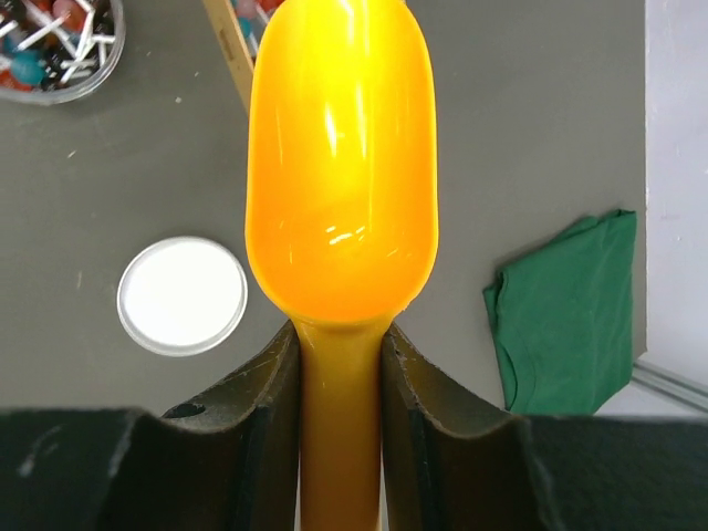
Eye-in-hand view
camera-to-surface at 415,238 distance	0.11 m
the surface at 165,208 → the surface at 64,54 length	0.10 m
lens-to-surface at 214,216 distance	0.31 m
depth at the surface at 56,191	0.26 m
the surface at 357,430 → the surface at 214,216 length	0.23 m
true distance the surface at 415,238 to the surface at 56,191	0.25 m
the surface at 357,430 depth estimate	0.12 m
